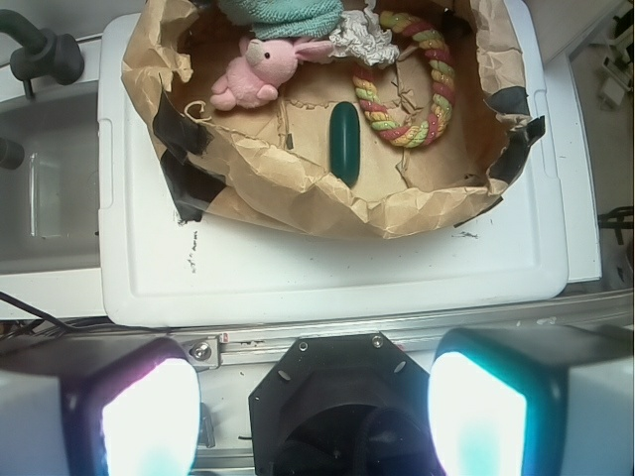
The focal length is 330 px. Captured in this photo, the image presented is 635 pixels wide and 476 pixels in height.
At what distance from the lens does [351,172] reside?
274mm

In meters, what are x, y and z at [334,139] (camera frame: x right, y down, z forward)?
(0.028, -0.087, 0.273)

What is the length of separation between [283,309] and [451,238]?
0.515 ft

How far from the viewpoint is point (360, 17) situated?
0.26 metres

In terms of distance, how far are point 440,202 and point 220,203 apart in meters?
0.15

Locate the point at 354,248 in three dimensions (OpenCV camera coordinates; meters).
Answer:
(0.045, 0.005, 0.278)

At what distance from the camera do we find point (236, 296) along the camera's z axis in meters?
0.28

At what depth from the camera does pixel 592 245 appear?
280 millimetres

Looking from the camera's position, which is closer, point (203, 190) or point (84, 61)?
point (203, 190)

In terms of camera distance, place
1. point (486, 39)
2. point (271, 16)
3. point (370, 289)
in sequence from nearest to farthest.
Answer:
1. point (486, 39)
2. point (271, 16)
3. point (370, 289)

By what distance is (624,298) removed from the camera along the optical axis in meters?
0.28

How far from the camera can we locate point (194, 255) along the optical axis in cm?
28.2

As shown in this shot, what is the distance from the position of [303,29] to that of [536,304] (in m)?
0.30

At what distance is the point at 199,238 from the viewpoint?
282mm

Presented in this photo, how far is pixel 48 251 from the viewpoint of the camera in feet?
0.99

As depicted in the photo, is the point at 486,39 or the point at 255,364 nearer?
the point at 486,39

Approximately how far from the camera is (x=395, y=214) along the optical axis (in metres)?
0.17

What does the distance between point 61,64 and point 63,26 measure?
0.05m

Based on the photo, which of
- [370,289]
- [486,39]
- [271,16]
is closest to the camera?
[486,39]

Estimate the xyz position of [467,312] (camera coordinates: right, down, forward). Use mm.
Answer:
(143, 60, 277)

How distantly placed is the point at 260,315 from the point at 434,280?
0.15m

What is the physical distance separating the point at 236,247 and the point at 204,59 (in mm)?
170
